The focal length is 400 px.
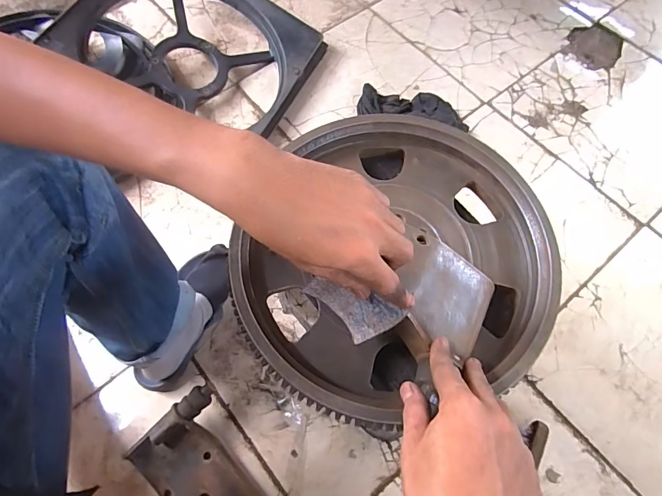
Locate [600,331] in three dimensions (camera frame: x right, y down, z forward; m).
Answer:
(0.462, 0.144, 0.680)

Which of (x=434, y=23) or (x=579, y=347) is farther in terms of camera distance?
(x=434, y=23)

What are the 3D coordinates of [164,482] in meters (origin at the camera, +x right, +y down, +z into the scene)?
(-0.246, 0.347, 0.587)

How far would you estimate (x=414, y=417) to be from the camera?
26.3cm

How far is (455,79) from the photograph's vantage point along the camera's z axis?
3.031 feet

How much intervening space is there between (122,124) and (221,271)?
46.3 cm

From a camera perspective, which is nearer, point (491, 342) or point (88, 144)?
point (88, 144)

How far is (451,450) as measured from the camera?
213 millimetres

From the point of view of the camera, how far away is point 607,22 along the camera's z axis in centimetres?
96.9

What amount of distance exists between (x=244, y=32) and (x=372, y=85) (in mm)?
357

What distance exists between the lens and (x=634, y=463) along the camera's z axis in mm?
605

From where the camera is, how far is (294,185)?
238mm

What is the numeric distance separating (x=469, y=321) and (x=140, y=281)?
0.364 metres

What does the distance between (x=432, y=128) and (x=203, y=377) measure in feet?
1.704

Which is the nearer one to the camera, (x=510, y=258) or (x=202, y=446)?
(x=510, y=258)

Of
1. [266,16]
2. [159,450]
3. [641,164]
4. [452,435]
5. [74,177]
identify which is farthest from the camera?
[266,16]

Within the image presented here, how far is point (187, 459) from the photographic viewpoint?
594 mm

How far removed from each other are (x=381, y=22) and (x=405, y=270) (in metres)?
0.859

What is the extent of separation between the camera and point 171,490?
22.96 inches

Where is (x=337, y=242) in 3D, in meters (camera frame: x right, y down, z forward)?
(0.004, -0.003, 0.240)

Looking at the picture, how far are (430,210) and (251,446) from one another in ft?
1.525

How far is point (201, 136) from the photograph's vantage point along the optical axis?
0.233 metres

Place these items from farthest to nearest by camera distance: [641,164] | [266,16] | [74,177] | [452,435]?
[266,16] > [641,164] > [74,177] > [452,435]
